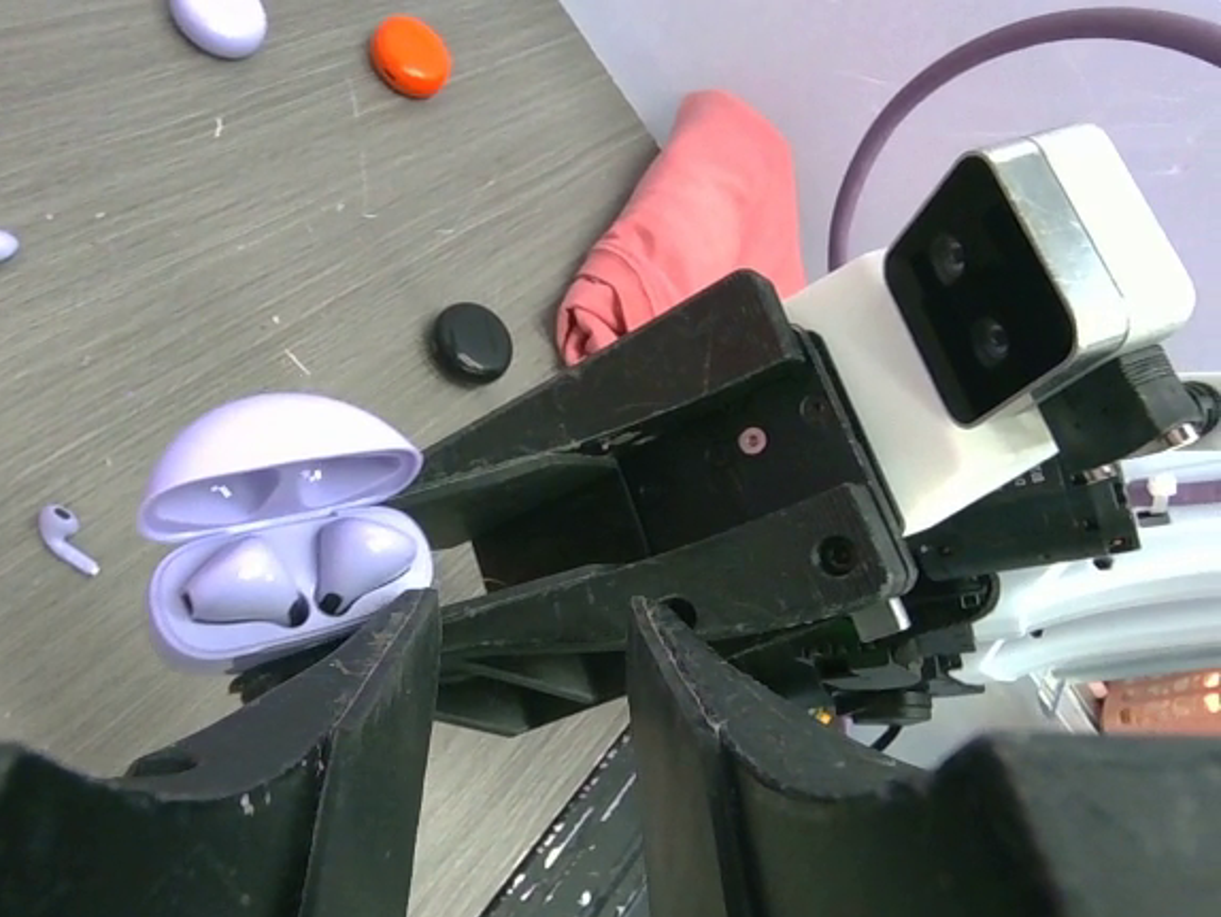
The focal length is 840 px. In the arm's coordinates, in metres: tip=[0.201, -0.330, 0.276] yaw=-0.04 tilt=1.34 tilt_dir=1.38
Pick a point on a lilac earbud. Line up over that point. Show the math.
Lilac earbud: at (362, 554)
Spot straight below the gripper: (502, 620)
Gap right in the picture ≈ -0.030 m
Gap up in the picture ≈ 0.005 m
Picture right, in the arm's axes = (cos(yaw), sin(yaw)) = (cos(-0.04), sin(-0.04)) = (0.999, -0.040)
Picture up, in the arm's axes = (-sin(yaw), cos(yaw)) = (0.040, 0.999)
Move = gap right × picture right + gap up × picture up = -0.030 × (0.999, -0.040) + 0.005 × (0.040, 0.999) = (-0.030, 0.006) m
Target = tip + move = (0.201, -0.330) + (-0.030, 0.006) = (0.171, -0.324) m
Distance to move = √((-0.030)² + 0.006²) = 0.031 m
Lined up to begin with (within 0.02 m)? 0.031 ≥ 0.02, so no
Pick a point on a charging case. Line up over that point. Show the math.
Charging case: at (273, 467)
Spot straight below the gripper: (502, 620)
Gap right in the picture ≈ -0.049 m
Gap up in the picture ≈ 0.013 m
Picture right, in the arm's axes = (cos(yaw), sin(yaw)) = (cos(-0.04), sin(-0.04)) = (0.999, -0.040)
Picture up, in the arm's axes = (-sin(yaw), cos(yaw)) = (0.040, 0.999)
Move = gap right × picture right + gap up × picture up = -0.049 × (0.999, -0.040) + 0.013 × (0.040, 0.999) = (-0.048, 0.015) m
Target = tip + move = (0.201, -0.330) + (-0.048, 0.015) = (0.153, -0.315) m
Distance to move = √((-0.048)² + 0.015²) = 0.050 m
Lined up to begin with (within 0.02 m)? 0.050 ≥ 0.02, so no
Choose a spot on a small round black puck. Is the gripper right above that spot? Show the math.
Small round black puck: at (471, 341)
Spot straight below the gripper: (502, 620)
Gap right in the picture ≈ 0.102 m, after correcting for the viewing angle (in raw pixels, the point is left of the landing spot)
Gap up in the picture ≈ 0.232 m
Picture right, in the arm's axes = (cos(yaw), sin(yaw)) = (cos(-0.04), sin(-0.04)) = (0.999, -0.040)
Picture up, in the arm's axes = (-sin(yaw), cos(yaw)) = (0.040, 0.999)
Move = gap right × picture right + gap up × picture up = 0.102 × (0.999, -0.040) + 0.232 × (0.040, 0.999) = (0.111, 0.228) m
Target = tip + move = (0.201, -0.330) + (0.111, 0.228) = (0.312, -0.102) m
Distance to move = √(0.111² + 0.228²) = 0.254 m
Lined up (within 0.02 m)? 0.254 ≥ 0.02, so no
